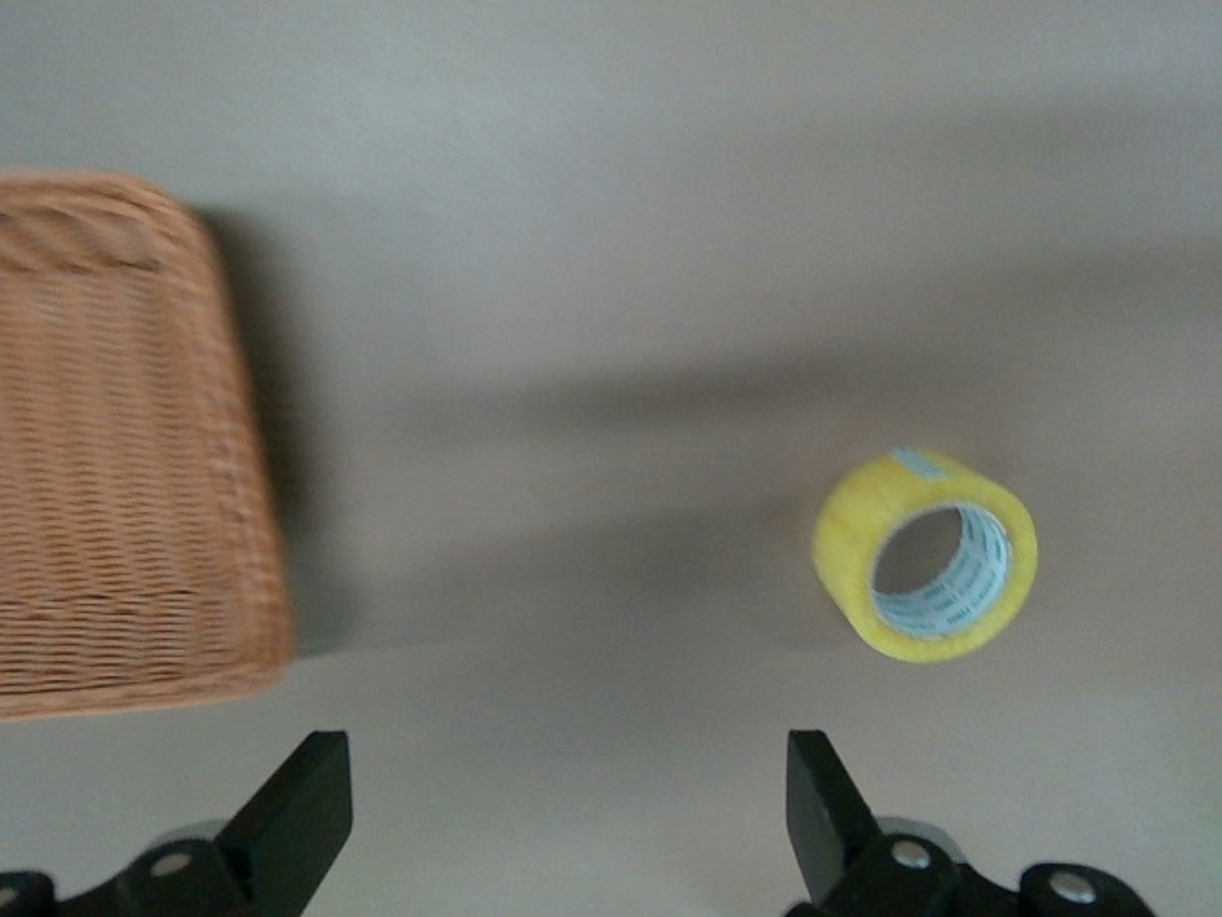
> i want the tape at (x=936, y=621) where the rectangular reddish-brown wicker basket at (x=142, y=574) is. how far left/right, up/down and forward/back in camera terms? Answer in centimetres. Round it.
44 cm to the left; 3 cm up; 2 cm back
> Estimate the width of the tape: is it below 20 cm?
yes
